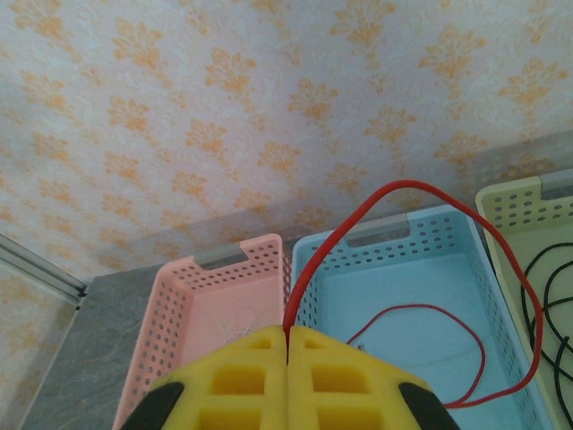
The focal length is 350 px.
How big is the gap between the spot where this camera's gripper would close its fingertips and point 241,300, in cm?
45.5

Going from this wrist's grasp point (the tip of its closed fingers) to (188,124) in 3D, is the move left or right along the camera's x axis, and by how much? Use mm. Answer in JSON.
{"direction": "left", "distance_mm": 123}

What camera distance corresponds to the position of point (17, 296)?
668mm

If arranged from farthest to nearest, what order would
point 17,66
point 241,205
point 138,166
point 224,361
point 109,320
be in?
point 109,320, point 241,205, point 138,166, point 17,66, point 224,361

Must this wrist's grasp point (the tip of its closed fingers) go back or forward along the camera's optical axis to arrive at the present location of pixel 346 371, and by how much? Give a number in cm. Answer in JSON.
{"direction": "back", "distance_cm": 2.3}

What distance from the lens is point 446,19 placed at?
313 mm

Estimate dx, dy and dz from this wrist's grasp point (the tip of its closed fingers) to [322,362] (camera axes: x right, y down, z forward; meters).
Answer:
(0.006, -0.005, -0.023)

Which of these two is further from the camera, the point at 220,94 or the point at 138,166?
the point at 138,166

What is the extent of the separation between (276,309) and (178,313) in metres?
0.155

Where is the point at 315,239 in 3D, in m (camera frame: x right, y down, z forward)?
(0.032, 0.035, 0.444)

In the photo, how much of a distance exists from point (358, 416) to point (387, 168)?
420 millimetres

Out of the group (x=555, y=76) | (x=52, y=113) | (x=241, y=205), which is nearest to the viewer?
(x=555, y=76)

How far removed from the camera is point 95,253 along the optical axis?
66.8 centimetres

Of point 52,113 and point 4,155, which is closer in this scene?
point 52,113

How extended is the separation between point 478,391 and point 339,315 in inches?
6.65

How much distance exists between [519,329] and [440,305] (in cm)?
11.7

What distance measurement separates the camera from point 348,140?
42.3 cm

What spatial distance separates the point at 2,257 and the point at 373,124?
0.699 m

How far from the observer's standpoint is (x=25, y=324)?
0.671 metres

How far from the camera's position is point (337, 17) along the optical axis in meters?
0.319

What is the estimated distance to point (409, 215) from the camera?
0.406 metres

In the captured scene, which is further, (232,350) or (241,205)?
(241,205)

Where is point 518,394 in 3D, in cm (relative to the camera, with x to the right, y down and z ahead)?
(20.0, 15.9, 30.3)

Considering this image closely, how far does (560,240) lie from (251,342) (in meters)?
0.447

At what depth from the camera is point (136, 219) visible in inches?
22.65

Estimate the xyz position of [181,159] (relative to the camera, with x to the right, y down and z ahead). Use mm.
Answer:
(-146, -71, 468)

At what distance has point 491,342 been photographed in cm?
36.1
